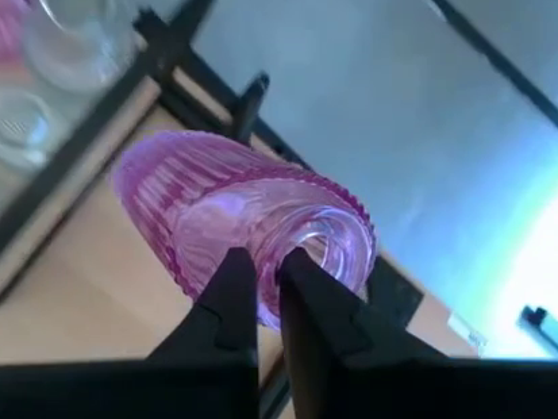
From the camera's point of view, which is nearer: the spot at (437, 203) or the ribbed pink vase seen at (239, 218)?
The ribbed pink vase seen at (239, 218).
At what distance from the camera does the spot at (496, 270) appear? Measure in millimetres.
~1612 mm.
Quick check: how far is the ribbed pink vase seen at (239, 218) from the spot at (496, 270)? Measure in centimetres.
~168.0 cm.
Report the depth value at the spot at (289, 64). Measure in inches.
~53.1 in.
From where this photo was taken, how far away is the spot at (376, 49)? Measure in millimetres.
~1474 mm.
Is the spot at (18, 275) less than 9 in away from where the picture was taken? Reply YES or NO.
NO.
